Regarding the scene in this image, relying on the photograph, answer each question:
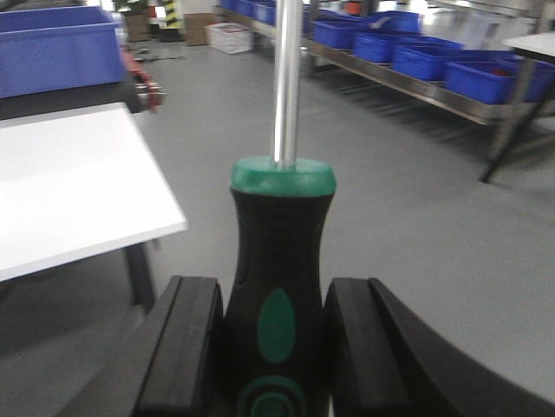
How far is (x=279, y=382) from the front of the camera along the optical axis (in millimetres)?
81

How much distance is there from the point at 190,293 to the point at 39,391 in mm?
1521

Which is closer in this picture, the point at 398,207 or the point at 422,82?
the point at 398,207

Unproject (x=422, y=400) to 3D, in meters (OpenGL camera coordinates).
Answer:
(0.023, -0.032, -0.067)

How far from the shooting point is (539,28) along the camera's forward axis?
2.000 m

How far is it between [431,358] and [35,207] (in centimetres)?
88.0

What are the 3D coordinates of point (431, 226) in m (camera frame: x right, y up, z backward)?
(0.693, -0.142, -1.928)

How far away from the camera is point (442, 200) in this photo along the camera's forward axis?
211.0 centimetres

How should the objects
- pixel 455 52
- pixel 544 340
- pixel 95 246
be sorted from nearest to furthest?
pixel 95 246, pixel 544 340, pixel 455 52

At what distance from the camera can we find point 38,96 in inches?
47.85

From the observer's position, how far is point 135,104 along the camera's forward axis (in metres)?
1.298

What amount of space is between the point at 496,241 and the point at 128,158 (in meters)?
1.555

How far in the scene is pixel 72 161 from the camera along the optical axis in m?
0.966

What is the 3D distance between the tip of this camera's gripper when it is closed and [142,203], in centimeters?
74.5

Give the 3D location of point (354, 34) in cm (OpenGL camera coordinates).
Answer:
(57.8, 119.7, -321.8)

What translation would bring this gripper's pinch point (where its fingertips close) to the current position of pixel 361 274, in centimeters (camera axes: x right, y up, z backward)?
(32.6, -28.0, -153.7)

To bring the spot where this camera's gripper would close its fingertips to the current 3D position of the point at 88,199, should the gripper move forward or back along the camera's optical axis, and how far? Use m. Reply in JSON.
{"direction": "forward", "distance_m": 0.715}

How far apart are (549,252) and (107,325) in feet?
5.720

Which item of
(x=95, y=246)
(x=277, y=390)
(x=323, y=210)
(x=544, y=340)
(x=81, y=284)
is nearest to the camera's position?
(x=277, y=390)

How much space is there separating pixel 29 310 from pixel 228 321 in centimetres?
178.8

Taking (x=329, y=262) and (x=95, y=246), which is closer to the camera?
(x=95, y=246)

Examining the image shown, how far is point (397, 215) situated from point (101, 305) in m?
1.319

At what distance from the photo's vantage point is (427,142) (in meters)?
2.658

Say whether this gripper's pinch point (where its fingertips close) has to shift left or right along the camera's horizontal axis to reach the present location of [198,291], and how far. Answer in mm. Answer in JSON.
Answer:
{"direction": "left", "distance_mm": 19}

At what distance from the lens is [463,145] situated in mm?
2616

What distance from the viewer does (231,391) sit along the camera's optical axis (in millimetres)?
75

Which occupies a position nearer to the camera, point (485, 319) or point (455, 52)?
point (485, 319)
